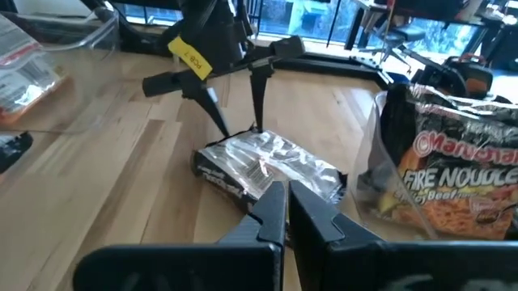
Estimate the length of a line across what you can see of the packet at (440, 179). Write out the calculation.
Actual span ≈ 13.6 cm
Edges: (429, 234), (457, 97)
Span in the image = √((457 − 429)² + (234 − 97)²) = 140 px
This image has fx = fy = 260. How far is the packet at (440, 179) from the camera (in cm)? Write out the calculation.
Distance = focal length × actual span / span in the image = 260 × 13.6 / 140 = 25.3 cm
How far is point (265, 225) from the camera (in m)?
0.066
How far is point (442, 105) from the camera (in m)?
0.247
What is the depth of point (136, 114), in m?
0.358
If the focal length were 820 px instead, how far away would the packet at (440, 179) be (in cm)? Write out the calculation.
Distance = focal length × actual span / span in the image = 820 × 13.6 / 140 = 79.7 cm
